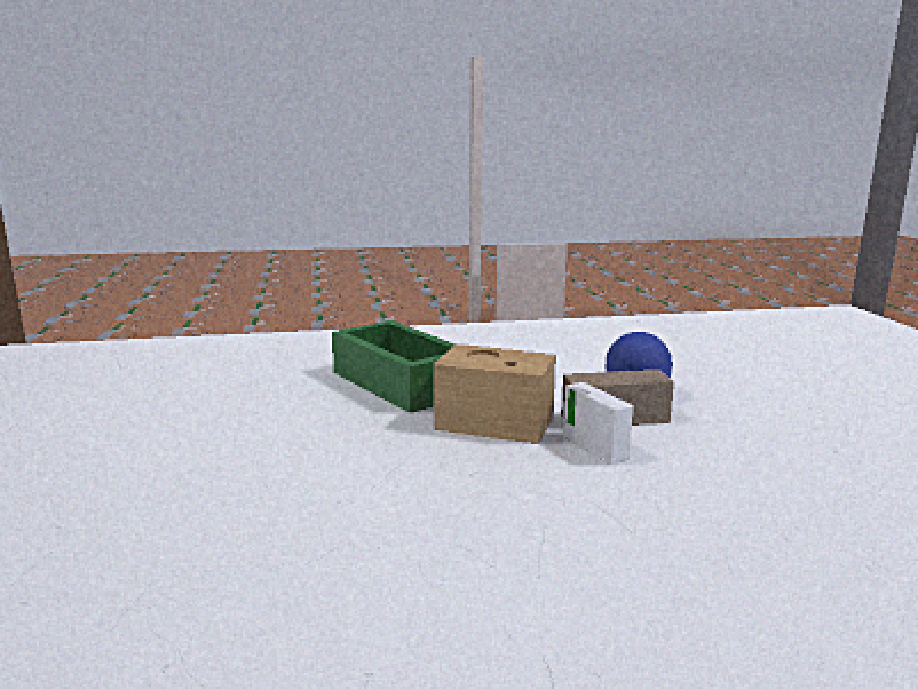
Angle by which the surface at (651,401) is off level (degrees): 90°
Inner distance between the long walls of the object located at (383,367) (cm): 4.8 centimetres
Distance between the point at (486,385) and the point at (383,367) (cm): 11.2 centimetres
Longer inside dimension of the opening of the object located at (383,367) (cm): 10.6 centimetres
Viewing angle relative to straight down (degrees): 72°
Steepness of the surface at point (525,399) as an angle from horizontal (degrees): 90°
